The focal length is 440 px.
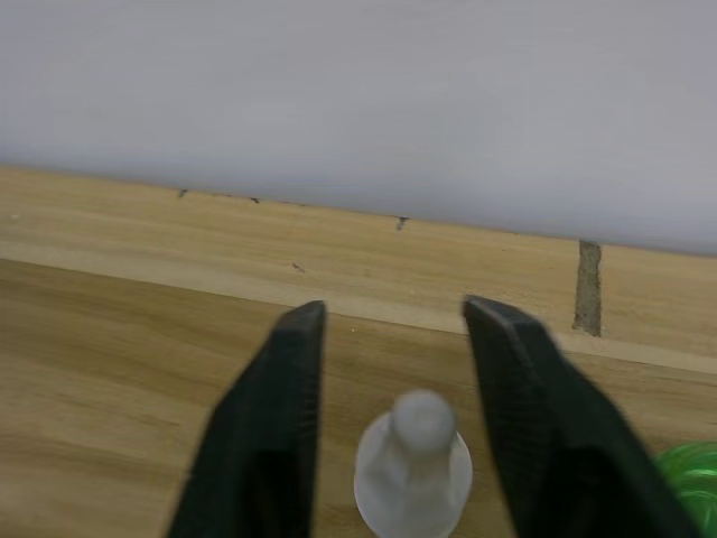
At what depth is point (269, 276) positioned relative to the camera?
0.167 meters

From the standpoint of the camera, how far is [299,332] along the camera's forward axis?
7.7 cm

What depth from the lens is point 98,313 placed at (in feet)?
0.515

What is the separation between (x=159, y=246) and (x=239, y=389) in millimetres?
133

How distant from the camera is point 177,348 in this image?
5.79 inches

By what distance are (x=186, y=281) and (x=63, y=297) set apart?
0.046 m

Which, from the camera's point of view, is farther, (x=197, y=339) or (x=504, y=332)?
(x=197, y=339)

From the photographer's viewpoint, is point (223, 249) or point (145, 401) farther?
point (223, 249)

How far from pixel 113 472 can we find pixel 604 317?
0.164 meters

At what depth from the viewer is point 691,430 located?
12.7 cm

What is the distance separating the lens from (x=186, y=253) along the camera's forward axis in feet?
0.577

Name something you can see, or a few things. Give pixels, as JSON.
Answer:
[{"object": "white cap", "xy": [411, 470]}]

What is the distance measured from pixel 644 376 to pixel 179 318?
0.157 metres

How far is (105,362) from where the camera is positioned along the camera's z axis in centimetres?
14.4

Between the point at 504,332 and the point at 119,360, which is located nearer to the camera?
the point at 504,332

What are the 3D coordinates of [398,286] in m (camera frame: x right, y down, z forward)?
(0.014, 0.006, 0.164)

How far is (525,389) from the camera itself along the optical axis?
67mm

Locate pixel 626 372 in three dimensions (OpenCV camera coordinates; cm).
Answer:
(8.6, 3.2, 13.9)
